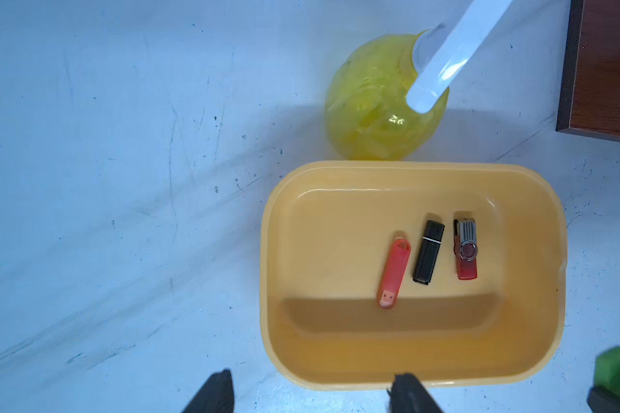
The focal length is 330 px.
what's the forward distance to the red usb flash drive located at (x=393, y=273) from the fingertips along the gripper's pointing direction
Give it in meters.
Approximately 0.187 meters.
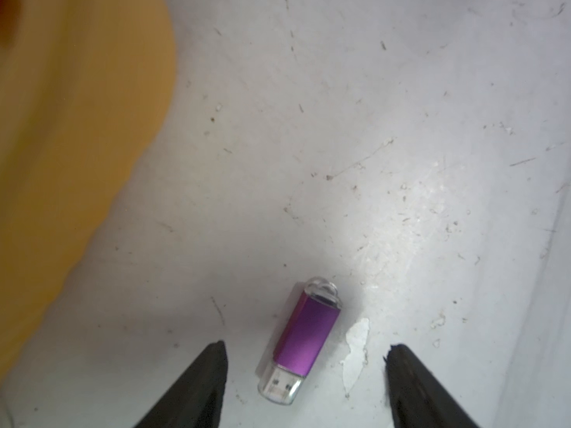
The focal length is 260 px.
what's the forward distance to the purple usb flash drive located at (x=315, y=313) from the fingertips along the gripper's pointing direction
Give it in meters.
Approximately 0.015 meters.
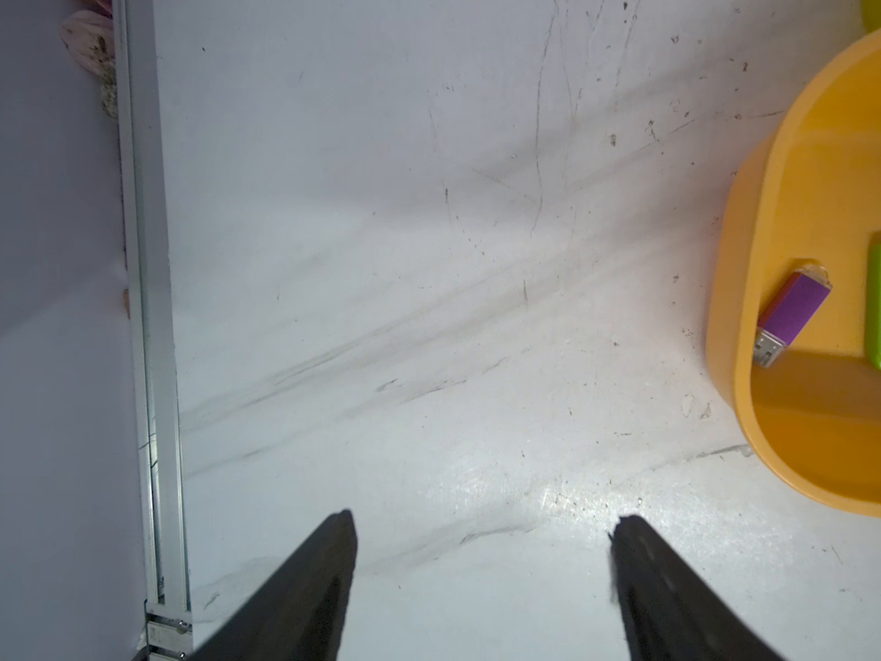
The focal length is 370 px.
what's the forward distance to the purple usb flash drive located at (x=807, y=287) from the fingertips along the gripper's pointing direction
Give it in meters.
Approximately 0.109 meters.
